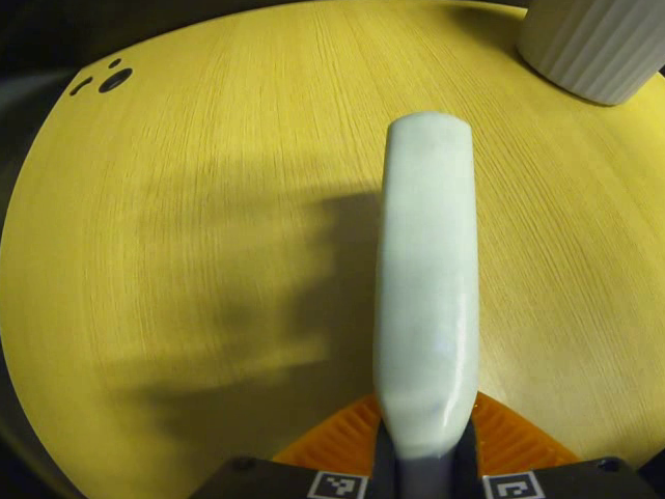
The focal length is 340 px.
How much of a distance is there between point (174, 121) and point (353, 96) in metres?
0.16

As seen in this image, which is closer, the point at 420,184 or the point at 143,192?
the point at 420,184

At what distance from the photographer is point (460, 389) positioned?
90 millimetres

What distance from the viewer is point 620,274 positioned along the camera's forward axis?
0.18 m

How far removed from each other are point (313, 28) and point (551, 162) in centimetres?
31.5

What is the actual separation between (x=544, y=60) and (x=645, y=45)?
4.93 inches

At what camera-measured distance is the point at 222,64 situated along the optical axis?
290mm

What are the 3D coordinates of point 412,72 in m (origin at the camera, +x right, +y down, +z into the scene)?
(0.066, -0.195, 0.272)

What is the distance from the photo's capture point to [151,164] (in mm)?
241

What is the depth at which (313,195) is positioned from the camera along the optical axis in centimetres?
22.2

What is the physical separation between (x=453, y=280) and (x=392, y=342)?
30 millimetres

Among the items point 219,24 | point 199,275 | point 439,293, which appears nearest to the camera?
point 439,293

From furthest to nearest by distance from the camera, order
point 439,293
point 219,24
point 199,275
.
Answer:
point 219,24, point 199,275, point 439,293

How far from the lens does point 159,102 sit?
0.27m

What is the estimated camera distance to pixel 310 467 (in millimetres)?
84

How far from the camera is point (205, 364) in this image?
18.7cm

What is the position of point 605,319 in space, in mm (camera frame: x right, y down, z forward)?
(188, 60, 171)

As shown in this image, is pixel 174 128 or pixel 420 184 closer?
pixel 420 184

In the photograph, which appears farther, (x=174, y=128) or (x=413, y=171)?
(x=174, y=128)

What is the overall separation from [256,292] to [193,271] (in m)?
0.05

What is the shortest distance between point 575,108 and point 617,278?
0.22 metres

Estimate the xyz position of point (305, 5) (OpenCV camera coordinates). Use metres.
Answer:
(-0.068, -0.372, 0.341)

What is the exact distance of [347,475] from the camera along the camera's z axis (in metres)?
0.07
